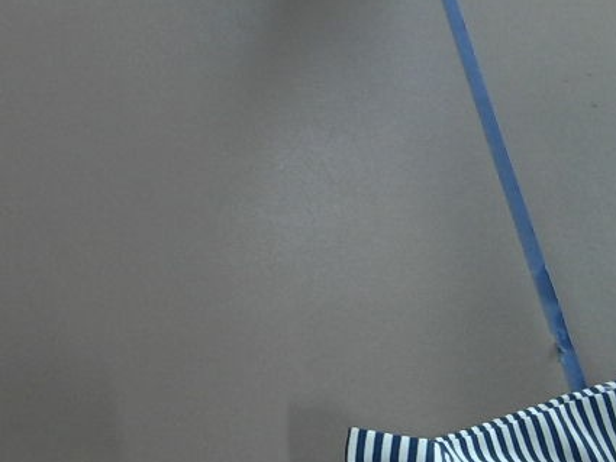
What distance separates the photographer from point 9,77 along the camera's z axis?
0.296 m

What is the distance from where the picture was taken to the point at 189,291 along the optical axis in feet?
0.930

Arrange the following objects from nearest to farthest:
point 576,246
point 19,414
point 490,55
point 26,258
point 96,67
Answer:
point 19,414
point 26,258
point 96,67
point 576,246
point 490,55

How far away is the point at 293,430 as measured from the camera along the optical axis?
275 millimetres

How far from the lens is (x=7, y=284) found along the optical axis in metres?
0.261

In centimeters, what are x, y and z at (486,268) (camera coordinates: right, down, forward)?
(8.6, 1.9, 33.6)

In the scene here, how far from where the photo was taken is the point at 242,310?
288 millimetres

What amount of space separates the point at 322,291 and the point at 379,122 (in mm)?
99

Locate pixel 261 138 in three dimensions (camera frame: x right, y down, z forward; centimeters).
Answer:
(-2.2, -4.4, 32.4)

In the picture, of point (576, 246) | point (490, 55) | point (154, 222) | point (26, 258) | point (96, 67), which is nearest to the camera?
point (26, 258)

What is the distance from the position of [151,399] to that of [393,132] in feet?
0.590

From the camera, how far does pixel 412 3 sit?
0.387 metres

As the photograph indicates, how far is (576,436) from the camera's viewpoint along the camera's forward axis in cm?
30.9

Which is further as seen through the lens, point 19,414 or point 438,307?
point 438,307

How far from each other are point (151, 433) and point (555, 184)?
0.806ft

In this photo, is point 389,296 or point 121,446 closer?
point 121,446

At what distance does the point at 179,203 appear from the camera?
0.298m

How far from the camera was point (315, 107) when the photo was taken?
1.116ft

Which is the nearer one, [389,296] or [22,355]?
[22,355]

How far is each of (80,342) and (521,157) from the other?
0.245 m

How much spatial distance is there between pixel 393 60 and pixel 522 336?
0.516ft

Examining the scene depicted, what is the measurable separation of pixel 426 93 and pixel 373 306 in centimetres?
12.5

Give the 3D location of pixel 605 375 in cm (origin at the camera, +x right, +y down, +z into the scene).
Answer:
(14.3, 7.0, 33.5)
